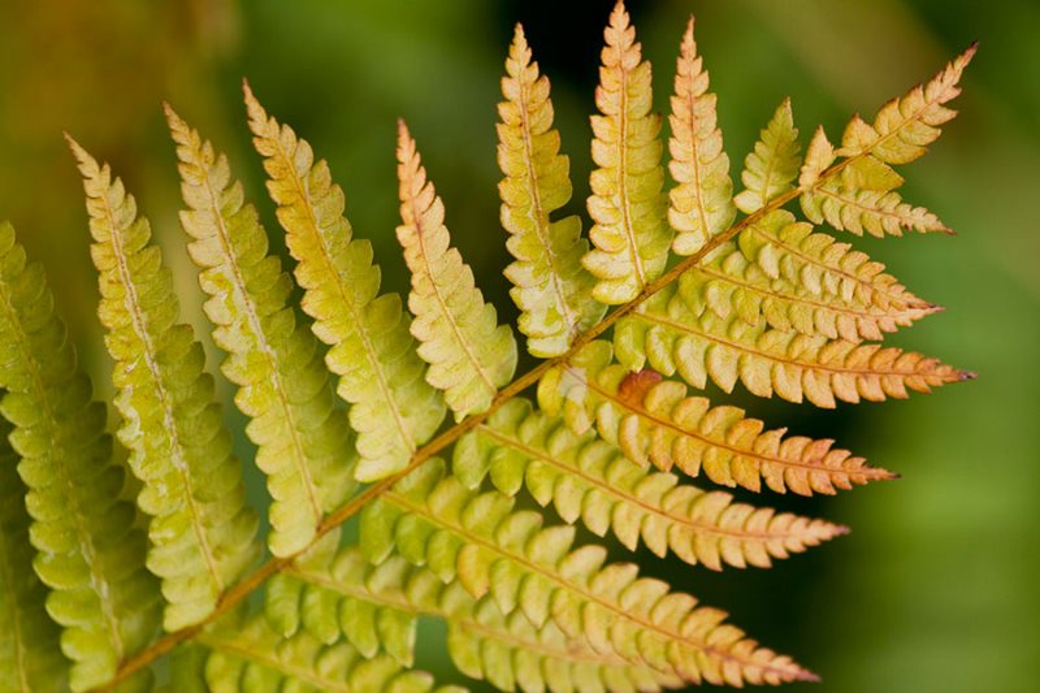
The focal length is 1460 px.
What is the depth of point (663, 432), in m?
0.157
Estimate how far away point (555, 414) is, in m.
0.160
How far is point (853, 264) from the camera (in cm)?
15.3
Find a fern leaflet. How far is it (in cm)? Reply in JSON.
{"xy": [167, 414], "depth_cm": 15.8}
